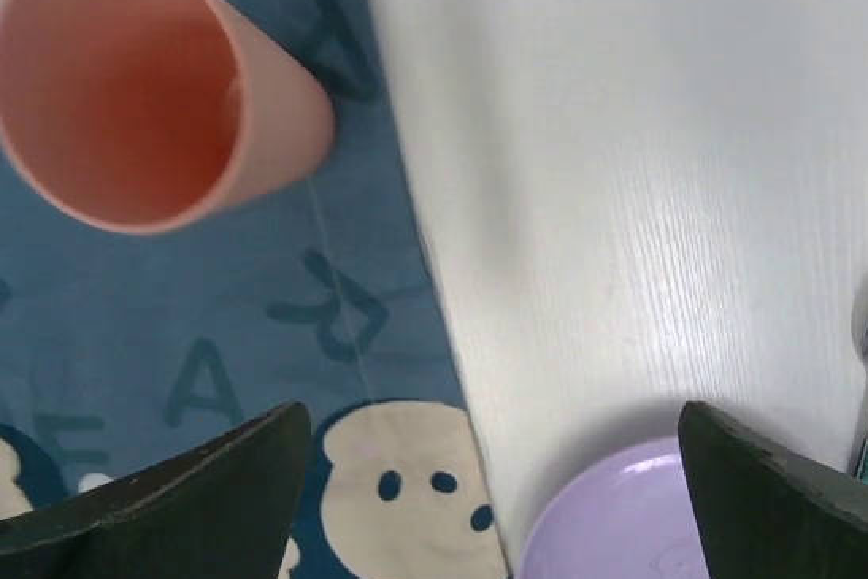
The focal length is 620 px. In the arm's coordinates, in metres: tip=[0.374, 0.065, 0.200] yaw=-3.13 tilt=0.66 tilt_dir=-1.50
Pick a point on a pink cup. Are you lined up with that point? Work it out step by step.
Pink cup: pixel (156, 113)
Where the gripper would land if lowered vertically: (514, 289)
Offset right in the image: about -0.150 m
Offset up in the image: about 0.084 m
Image right, in the arm's axes = (cos(yaw), sin(yaw)) = (cos(-3.13), sin(-3.13)) = (-1.000, -0.012)
Image up, in the arm's axes = (-sin(yaw), cos(yaw)) = (0.012, -1.000)
Move = offset right * image right + offset up * image up = -0.150 * (-1.000, -0.012) + 0.084 * (0.012, -1.000) = (0.151, -0.082) m
Goal = tip + move = (0.374, 0.065) + (0.151, -0.082) = (0.525, -0.017) m
Distance to move = sqrt(0.151^2 + (-0.082)^2) = 0.172 m
Lined up (within 0.02 m)? 0.172 >= 0.02, so no
